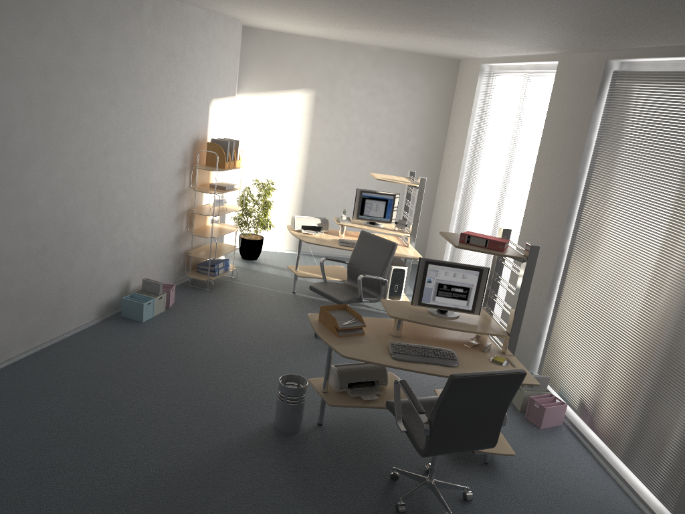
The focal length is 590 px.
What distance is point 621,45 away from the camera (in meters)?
4.34

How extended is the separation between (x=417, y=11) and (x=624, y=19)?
54.8 inches

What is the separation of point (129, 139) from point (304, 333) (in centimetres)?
249

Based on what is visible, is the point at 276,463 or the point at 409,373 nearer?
the point at 276,463

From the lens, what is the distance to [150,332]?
5.52 metres

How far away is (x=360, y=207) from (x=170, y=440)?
12.3ft

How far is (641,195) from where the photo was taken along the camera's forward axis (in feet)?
14.4

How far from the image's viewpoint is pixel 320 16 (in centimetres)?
527

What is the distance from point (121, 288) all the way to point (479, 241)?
3.58m

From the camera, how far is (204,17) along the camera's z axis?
20.4 feet

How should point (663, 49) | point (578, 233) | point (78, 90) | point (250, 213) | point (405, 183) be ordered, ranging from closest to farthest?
point (663, 49) < point (78, 90) < point (578, 233) < point (405, 183) < point (250, 213)

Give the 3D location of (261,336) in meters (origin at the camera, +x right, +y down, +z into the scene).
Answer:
(-0.79, 0.77, 5.78)

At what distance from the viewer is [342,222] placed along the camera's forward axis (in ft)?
22.9

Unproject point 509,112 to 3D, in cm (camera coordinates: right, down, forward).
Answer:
(197, -170, 699)

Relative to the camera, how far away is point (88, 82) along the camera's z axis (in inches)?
191

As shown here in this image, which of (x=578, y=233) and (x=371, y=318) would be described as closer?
(x=371, y=318)

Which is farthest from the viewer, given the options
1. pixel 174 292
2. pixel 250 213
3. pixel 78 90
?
pixel 250 213

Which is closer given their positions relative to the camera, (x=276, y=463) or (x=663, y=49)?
(x=276, y=463)

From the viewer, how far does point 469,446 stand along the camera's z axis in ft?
11.4

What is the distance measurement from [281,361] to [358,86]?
14.4 ft

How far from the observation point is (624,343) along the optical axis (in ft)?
14.6

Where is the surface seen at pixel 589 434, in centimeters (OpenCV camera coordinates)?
(197, 141, 473)

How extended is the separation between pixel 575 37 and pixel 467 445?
2951mm
